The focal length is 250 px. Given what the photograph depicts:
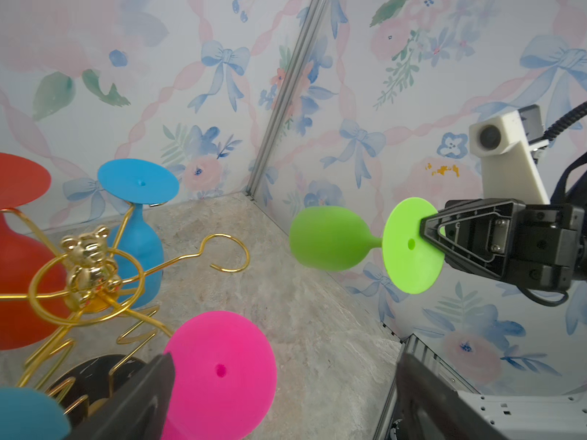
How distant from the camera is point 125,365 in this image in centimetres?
36.9

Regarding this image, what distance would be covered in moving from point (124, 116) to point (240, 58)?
31.4cm

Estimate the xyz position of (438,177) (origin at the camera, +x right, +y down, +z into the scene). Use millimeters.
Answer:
(360, -97, 629)

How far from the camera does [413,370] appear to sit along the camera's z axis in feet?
0.272

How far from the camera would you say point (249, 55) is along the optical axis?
654 mm

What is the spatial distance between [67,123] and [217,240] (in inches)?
15.22

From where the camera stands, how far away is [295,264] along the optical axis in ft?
2.468

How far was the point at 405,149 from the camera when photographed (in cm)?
66.3

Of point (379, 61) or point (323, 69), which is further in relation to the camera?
point (323, 69)

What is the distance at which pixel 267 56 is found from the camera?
2.289ft

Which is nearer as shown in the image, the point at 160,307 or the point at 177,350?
the point at 177,350

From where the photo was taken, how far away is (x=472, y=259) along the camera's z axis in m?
0.227

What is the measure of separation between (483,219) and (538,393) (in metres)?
0.683

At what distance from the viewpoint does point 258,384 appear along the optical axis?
160 millimetres

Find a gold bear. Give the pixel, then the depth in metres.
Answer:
[88,251], 0.156 metres

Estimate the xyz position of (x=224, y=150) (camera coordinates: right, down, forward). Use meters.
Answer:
(-0.221, -0.204, 0.781)

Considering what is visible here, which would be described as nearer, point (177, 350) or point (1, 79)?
point (177, 350)

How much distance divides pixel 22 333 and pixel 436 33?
0.853 metres
